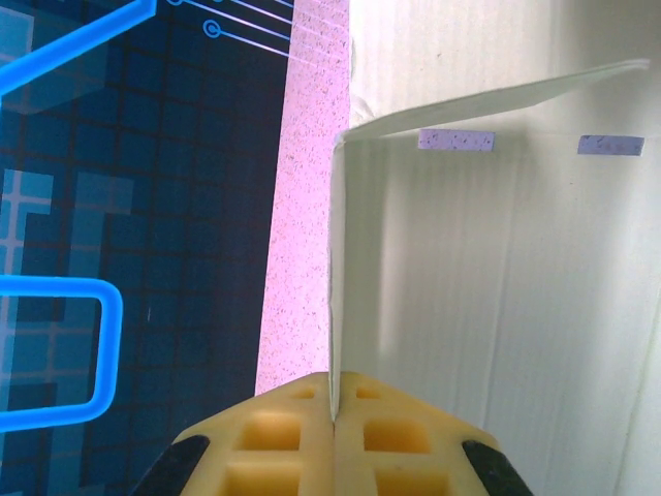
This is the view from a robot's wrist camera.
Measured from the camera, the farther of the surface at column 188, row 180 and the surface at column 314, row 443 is the surface at column 188, row 180.
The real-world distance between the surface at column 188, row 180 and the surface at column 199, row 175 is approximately 0.013 meters.
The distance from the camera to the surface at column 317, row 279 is 0.351 meters.
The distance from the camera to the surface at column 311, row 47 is 0.401 meters.
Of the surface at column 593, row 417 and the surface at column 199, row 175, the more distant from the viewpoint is the surface at column 199, row 175.
